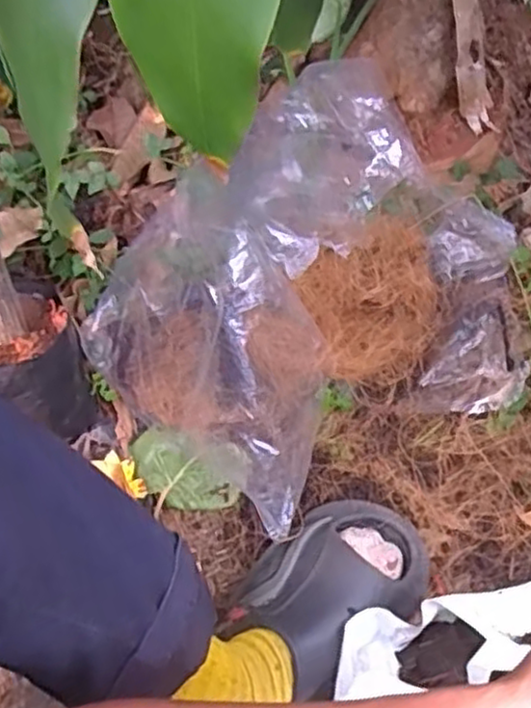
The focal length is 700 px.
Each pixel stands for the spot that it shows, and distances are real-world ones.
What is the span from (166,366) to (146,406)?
0.043 m

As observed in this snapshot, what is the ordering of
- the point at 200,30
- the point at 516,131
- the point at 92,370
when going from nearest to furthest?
the point at 200,30
the point at 92,370
the point at 516,131

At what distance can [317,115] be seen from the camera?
0.697 metres

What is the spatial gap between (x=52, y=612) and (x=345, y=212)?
50.7cm

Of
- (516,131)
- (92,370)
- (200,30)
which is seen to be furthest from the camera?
(516,131)

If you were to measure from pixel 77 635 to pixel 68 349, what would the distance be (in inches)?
11.39

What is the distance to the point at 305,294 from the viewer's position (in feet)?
2.222

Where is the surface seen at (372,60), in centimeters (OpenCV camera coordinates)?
(11.5, -31.3, 71.3)

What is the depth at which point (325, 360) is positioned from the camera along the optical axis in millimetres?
632

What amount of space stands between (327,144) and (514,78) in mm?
325

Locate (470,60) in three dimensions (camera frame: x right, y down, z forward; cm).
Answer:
(21.7, -31.0, 70.1)

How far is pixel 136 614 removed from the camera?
451 mm

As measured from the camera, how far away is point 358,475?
655mm

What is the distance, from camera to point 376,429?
26.50 inches

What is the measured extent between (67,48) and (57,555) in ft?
0.901

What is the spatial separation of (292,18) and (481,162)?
38.2cm

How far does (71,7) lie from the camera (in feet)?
1.132

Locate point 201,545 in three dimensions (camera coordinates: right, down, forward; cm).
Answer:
(-5.6, 17.5, 67.7)

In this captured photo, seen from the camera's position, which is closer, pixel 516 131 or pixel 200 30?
pixel 200 30

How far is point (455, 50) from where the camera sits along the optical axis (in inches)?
27.43

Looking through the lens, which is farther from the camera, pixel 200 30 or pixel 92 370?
pixel 92 370

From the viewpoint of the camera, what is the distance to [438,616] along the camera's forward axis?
592 millimetres
